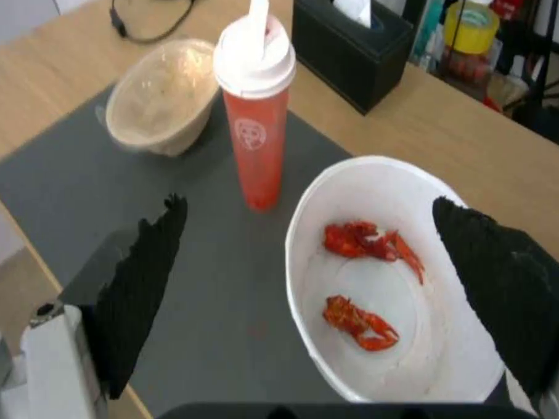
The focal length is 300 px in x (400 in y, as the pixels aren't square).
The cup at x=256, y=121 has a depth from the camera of 33.5 cm.
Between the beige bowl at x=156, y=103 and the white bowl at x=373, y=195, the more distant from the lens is the beige bowl.
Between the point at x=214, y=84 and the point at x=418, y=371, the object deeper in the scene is the point at x=214, y=84.
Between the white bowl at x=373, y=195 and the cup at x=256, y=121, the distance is 18.3 cm.
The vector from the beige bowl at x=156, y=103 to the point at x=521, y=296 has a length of 53.1 cm.
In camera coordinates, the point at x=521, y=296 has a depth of 8.1 cm.
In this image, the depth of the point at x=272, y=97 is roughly 31.6 cm.
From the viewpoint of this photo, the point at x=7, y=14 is 92.6 cm away.
